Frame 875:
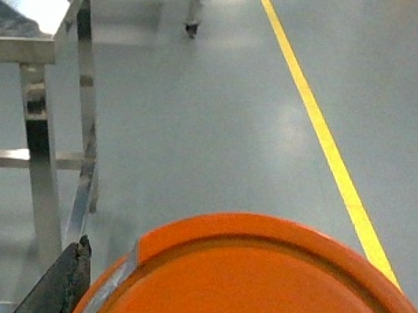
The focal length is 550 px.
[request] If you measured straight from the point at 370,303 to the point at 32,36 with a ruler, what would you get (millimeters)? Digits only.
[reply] 787
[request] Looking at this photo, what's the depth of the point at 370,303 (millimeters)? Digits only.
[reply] 70
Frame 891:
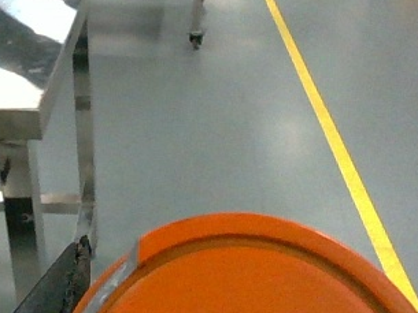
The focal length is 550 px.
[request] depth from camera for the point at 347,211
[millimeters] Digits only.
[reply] 1801
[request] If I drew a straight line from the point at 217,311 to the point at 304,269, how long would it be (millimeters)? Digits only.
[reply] 15
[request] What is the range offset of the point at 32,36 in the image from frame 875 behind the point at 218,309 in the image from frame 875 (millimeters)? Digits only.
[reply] 713
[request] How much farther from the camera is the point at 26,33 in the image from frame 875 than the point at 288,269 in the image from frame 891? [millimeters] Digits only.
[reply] 715
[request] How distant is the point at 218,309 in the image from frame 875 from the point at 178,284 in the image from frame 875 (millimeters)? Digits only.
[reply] 5
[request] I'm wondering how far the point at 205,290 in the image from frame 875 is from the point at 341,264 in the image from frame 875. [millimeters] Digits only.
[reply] 17
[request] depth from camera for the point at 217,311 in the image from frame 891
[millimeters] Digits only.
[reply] 66
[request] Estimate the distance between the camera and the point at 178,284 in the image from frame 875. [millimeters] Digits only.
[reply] 68
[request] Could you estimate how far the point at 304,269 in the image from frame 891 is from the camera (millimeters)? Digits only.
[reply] 74
